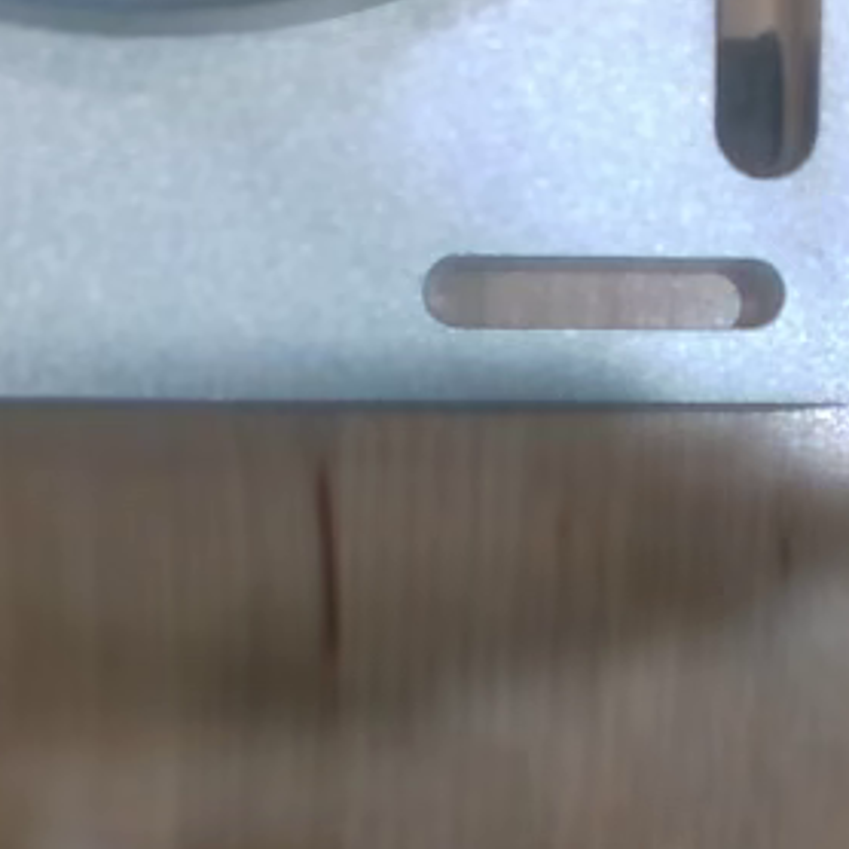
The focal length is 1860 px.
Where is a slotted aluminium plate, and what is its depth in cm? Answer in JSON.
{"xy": [221, 196], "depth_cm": 15.9}
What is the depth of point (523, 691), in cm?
17.2
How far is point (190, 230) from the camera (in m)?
0.159
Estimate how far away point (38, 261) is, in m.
0.158
